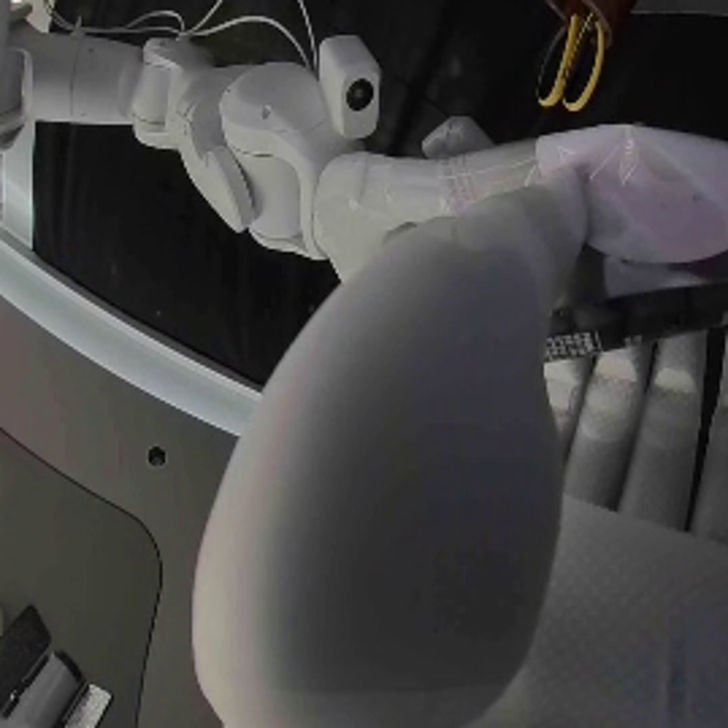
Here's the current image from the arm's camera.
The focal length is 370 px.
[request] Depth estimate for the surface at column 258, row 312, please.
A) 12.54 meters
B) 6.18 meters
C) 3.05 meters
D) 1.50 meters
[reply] D
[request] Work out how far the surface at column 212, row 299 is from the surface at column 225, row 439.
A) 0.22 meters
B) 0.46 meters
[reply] B
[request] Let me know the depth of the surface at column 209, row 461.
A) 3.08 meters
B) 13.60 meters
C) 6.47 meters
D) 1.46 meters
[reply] D
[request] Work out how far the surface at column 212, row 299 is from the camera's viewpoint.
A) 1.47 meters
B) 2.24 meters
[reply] A
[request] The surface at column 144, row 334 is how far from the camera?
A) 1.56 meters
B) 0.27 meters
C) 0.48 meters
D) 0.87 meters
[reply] A
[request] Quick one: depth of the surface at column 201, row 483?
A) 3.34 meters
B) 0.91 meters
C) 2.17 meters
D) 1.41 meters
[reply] D
